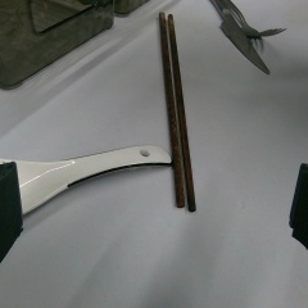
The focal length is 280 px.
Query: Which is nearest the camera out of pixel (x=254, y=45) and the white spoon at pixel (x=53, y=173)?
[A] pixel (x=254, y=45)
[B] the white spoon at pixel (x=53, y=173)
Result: [B]
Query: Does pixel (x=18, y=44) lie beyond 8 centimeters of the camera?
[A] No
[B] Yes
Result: [B]
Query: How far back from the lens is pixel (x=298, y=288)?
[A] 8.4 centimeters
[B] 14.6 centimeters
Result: [B]
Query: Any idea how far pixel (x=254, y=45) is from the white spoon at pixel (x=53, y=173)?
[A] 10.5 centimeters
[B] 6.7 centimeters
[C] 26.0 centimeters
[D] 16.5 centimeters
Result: [C]
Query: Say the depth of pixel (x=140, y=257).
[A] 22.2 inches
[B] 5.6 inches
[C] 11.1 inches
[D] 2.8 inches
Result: [B]
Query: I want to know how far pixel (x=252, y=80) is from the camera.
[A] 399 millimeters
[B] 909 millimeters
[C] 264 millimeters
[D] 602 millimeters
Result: [C]
